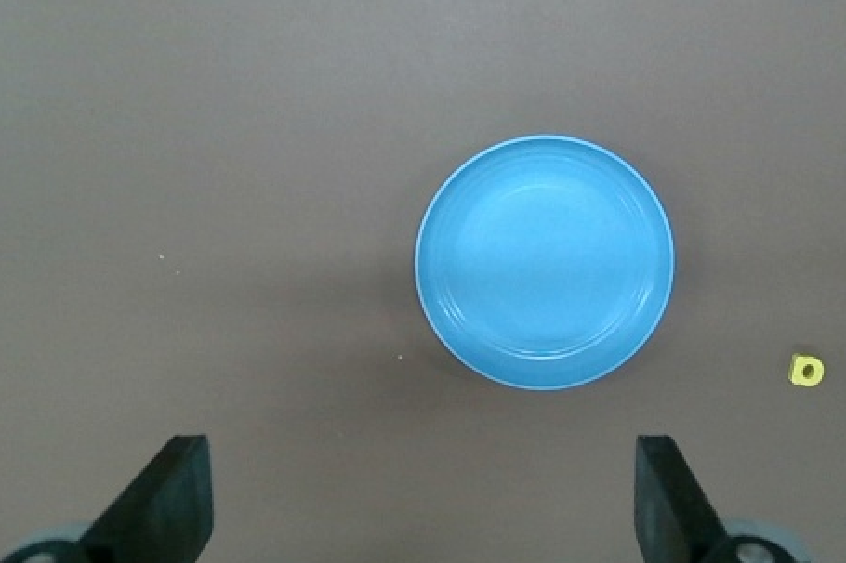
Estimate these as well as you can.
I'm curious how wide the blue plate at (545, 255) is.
19.7 cm

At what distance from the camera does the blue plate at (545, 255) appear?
56.6 cm

